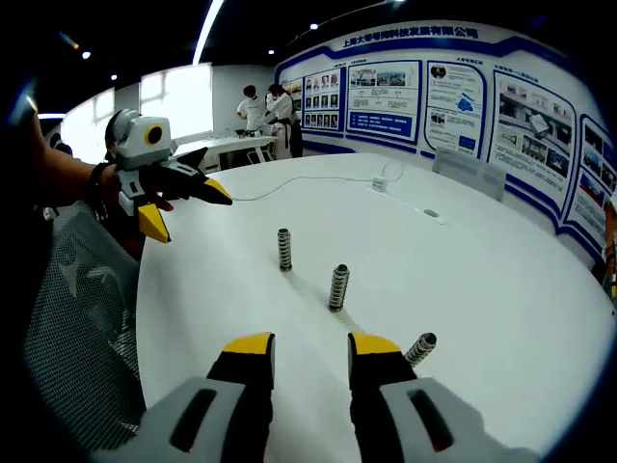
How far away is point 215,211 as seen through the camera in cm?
41.5

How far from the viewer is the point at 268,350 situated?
84mm

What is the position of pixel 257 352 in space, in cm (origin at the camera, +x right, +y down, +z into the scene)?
(-2.5, 5.3, 8.1)

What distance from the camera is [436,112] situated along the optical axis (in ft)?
5.055

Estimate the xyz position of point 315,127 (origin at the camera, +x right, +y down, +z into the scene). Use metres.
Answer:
(0.064, -1.987, 3.280)

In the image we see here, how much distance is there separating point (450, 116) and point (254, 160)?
2.352m

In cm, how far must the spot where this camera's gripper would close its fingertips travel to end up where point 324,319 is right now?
7.9

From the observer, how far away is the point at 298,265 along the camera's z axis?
0.273 metres

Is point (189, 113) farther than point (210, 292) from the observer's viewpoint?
Yes

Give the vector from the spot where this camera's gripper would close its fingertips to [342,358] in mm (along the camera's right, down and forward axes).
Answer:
(24, 48, 36)

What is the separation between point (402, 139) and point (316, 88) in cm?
194.4

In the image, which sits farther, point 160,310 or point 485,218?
point 485,218

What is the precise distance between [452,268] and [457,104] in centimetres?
211.4

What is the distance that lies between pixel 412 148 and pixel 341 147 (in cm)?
122.9

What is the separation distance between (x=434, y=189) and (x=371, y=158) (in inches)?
18.88

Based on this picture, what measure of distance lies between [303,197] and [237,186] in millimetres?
221

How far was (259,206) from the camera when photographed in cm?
43.4

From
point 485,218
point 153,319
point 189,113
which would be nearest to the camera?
point 153,319

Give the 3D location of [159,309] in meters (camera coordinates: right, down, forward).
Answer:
(-0.189, 0.088, 0.188)

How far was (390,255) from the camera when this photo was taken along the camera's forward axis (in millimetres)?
296

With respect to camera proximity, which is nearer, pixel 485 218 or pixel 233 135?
pixel 485 218

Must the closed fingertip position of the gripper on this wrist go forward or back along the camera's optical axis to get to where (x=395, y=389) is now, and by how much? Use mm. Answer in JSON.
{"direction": "back", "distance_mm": 74}

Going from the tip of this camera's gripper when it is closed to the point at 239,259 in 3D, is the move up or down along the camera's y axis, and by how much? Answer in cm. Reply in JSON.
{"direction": "up", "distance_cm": 3.1}

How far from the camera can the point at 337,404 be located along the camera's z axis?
0.405 feet

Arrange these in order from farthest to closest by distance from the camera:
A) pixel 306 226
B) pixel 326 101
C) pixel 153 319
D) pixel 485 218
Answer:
pixel 326 101 → pixel 485 218 → pixel 306 226 → pixel 153 319

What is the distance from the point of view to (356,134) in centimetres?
260.9

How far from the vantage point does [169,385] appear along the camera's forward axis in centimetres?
11.5
